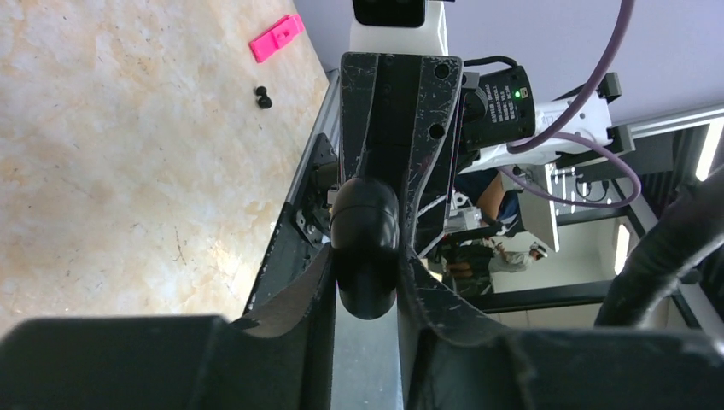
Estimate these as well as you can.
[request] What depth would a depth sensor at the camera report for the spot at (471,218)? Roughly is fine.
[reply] 1.07 m.
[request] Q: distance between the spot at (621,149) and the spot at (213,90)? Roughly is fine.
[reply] 0.44 m.
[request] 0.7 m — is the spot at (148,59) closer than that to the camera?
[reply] Yes.
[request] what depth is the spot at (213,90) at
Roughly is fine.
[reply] 0.37 m.
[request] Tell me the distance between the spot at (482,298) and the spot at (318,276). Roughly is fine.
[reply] 4.68 m.
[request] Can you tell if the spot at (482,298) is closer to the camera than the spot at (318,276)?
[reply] No.
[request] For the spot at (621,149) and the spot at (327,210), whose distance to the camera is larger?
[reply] The spot at (327,210).
